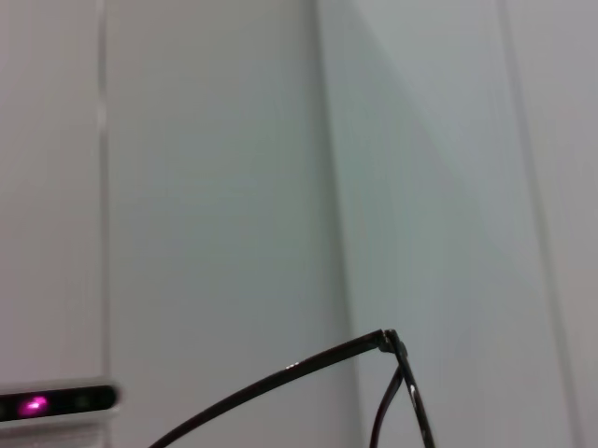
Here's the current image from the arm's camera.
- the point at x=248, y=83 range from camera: 81.9 centimetres
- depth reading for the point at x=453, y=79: 71.9 centimetres
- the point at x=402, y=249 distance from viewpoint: 77.6 centimetres
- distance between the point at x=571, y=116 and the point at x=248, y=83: 43.6 centimetres
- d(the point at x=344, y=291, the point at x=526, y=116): 35.5 centimetres
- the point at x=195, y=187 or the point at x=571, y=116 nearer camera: the point at x=571, y=116
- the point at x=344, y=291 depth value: 83.8 centimetres
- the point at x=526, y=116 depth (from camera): 62.7 centimetres
